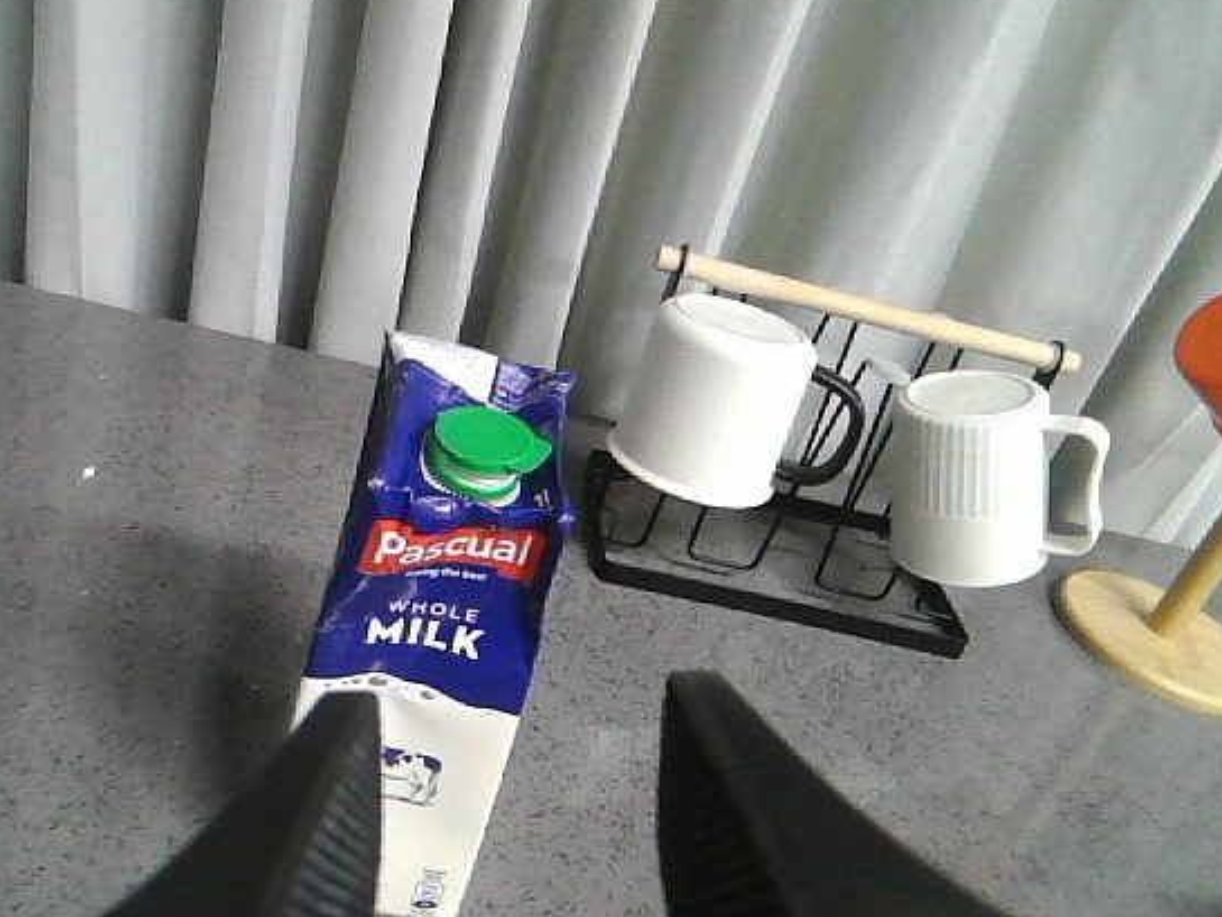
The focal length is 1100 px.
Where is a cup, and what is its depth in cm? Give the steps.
Pixel: (967, 467)
Opposite edges: (985, 585), (1004, 373)
Size in pixels = √((1004 - 985)² + (585 - 373)²) = 213 px
True size ≈ 11.5 cm
Distance = focal length · true size / size in pixels = 1100 · 11.5 / 213 = 59.4 cm
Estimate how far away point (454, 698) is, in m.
0.354
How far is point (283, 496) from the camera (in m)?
0.605
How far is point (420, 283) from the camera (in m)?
0.754
